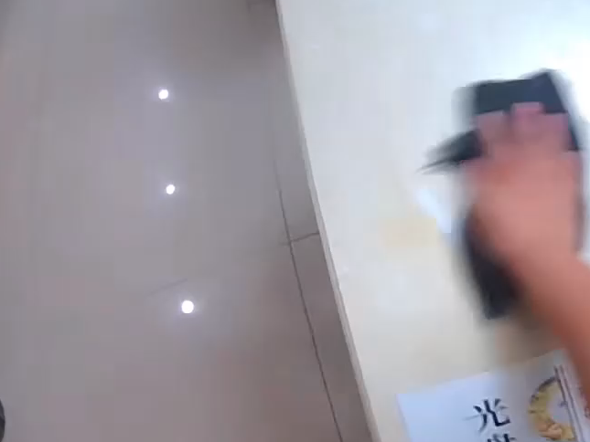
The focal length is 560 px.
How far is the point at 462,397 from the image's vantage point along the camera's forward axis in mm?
445

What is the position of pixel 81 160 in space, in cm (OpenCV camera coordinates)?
(-60.4, -18.7, 149.1)

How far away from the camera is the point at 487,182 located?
0.467m

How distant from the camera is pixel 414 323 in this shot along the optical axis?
1.556ft

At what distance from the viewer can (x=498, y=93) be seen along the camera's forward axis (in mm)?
508

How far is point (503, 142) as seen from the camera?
18.85 inches

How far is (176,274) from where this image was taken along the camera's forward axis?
1476mm

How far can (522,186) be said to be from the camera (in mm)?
450

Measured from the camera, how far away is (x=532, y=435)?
415mm

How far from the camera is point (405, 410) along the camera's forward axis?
45.7 cm
